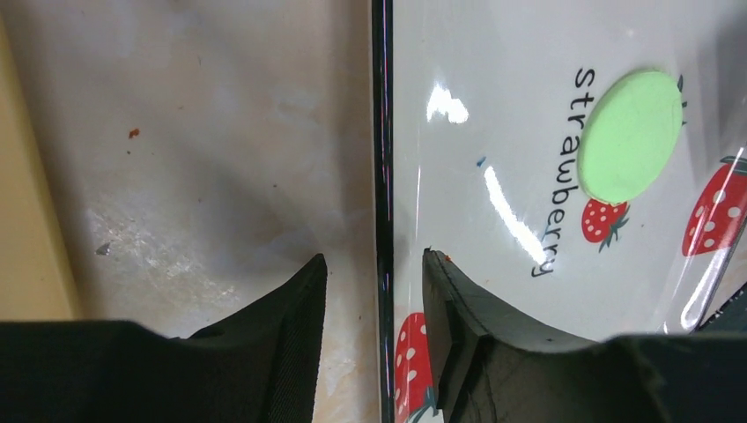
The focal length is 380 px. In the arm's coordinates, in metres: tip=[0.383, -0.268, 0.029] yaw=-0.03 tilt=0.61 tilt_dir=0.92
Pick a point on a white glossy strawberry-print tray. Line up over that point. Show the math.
White glossy strawberry-print tray: pixel (608, 269)
Spot straight below the gripper: (369, 248)
Gap right in the picture ~ 0.157 m
Gap up in the picture ~ -0.047 m
Picture right, in the arm's axes = (cos(yaw), sin(yaw)) = (cos(-0.03), sin(-0.03)) = (1.000, -0.030)
Picture up, in the arm's axes = (-sin(yaw), cos(yaw)) = (0.030, 1.000)
Move = gap right * picture right + gap up * picture up = 0.157 * (1.000, -0.030) + (-0.047) * (0.030, 1.000) = (0.156, -0.052) m
New position = tip + move = (0.383, -0.268) + (0.156, -0.052) = (0.539, -0.320) m
Length of the move = sqrt(0.156**2 + (-0.052)**2) = 0.164 m
Lined up to begin with (within 0.02 m)? 0.164 >= 0.02, so no
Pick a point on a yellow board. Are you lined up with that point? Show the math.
Yellow board: pixel (37, 290)
Spot straight below the gripper: (369, 248)
Gap right in the picture ~ -0.109 m
Gap up in the picture ~ 0.010 m (measured in the arm's xy plane; from this camera angle, the point appears below the landing spot)
Picture right, in the arm's axes = (cos(yaw), sin(yaw)) = (cos(-0.03), sin(-0.03)) = (1.000, -0.030)
Picture up, in the arm's axes = (-sin(yaw), cos(yaw)) = (0.030, 1.000)
Move = gap right * picture right + gap up * picture up = -0.109 * (1.000, -0.030) + 0.010 * (0.030, 1.000) = (-0.109, 0.013) m
New position = tip + move = (0.383, -0.268) + (-0.109, 0.013) = (0.274, -0.255) m
Length of the move = sqrt((-0.109)**2 + 0.013**2) = 0.110 m
Lined up (within 0.02 m)? 0.110 >= 0.02, so no
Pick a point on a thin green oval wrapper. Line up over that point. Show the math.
Thin green oval wrapper: pixel (631, 131)
Spot straight below the gripper: (369, 248)
Gap right in the picture ~ 0.132 m
Gap up in the picture ~ 0.041 m
Picture right, in the arm's axes = (cos(yaw), sin(yaw)) = (cos(-0.03), sin(-0.03)) = (1.000, -0.030)
Picture up, in the arm's axes = (-sin(yaw), cos(yaw)) = (0.030, 1.000)
Move = gap right * picture right + gap up * picture up = 0.132 * (1.000, -0.030) + 0.041 * (0.030, 1.000) = (0.133, 0.037) m
New position = tip + move = (0.383, -0.268) + (0.133, 0.037) = (0.516, -0.231) m
Length of the move = sqrt(0.133**2 + 0.037**2) = 0.138 m
Lined up to begin with (within 0.02 m)? 0.138 >= 0.02, so no
